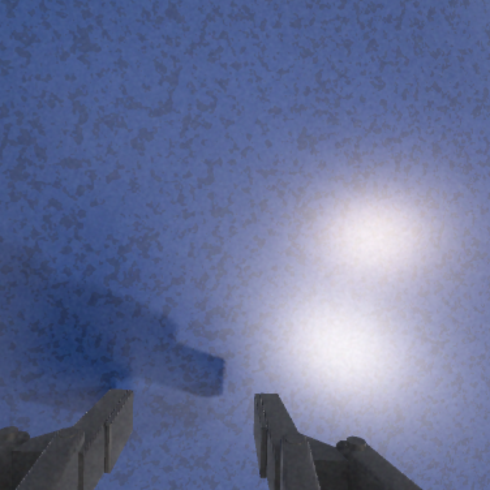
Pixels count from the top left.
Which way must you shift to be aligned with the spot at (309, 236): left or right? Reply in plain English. Right.
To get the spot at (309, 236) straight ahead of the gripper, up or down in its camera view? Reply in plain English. Up, in the camera frame.
